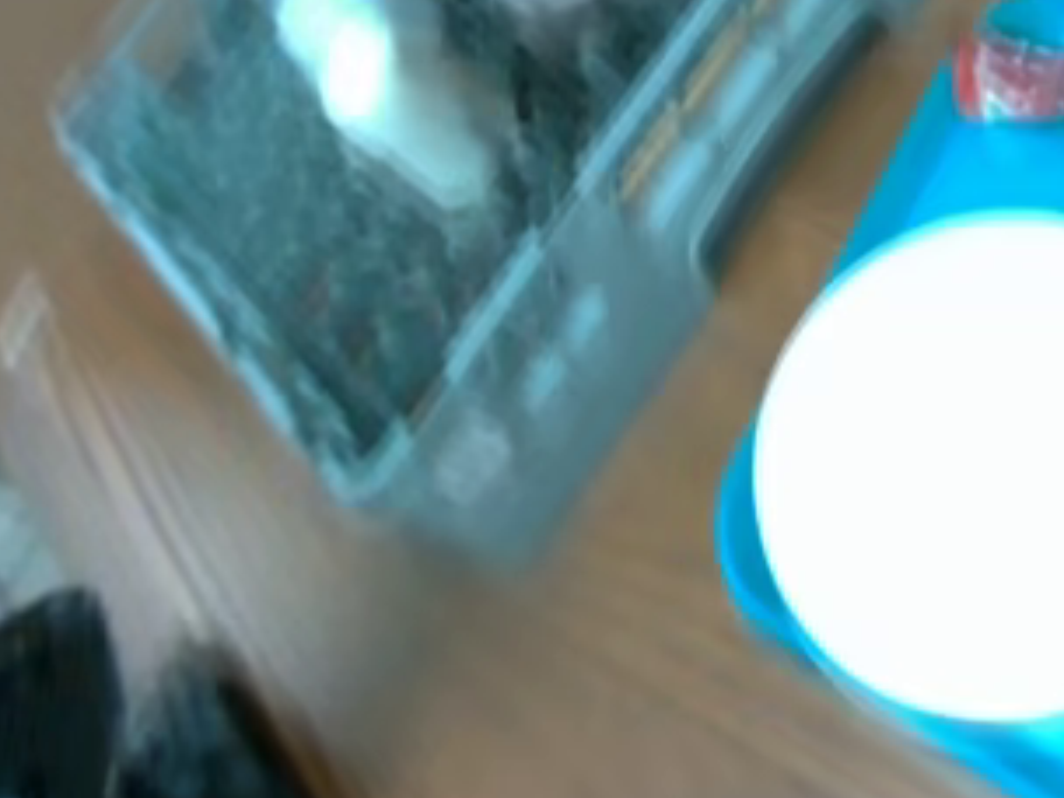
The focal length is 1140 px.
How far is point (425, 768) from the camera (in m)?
0.520
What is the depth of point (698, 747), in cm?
45.4
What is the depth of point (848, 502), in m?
0.455
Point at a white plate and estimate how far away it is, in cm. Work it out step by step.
Position in the image: (1002, 414)
Edge pixels: (1006, 215), (1006, 719)
Size in the image = 719 - 215 = 504 px
Actual size ≈ 19.4 cm
Depth = focal length * actual size / size in the image = 1140 * 19.4 / 504 = 43.9 cm
